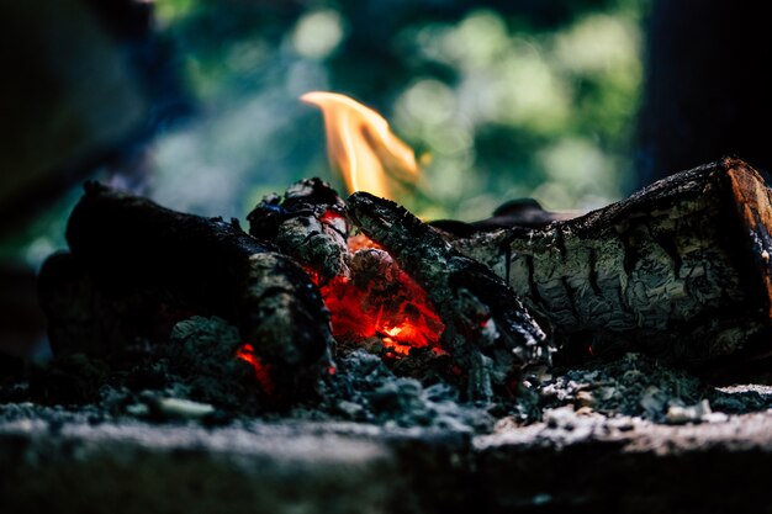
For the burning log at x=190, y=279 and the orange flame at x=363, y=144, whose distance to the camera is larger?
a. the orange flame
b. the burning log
a
